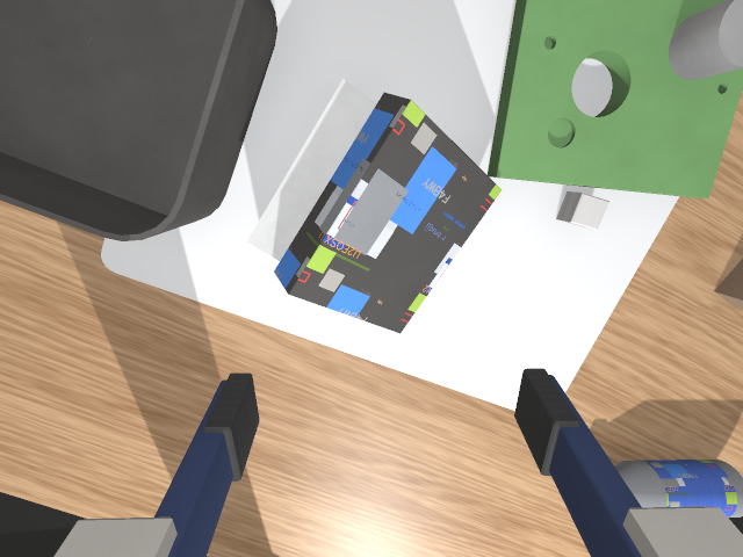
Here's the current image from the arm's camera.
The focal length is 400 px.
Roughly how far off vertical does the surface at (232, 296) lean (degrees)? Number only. 90
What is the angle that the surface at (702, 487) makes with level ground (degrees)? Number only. 44
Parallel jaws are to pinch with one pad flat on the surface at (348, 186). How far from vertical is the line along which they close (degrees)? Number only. 59
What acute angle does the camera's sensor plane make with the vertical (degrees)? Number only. 74
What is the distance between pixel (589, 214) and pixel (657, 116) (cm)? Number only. 9
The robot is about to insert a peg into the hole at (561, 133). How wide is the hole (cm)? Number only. 2
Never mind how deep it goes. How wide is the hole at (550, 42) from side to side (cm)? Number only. 1
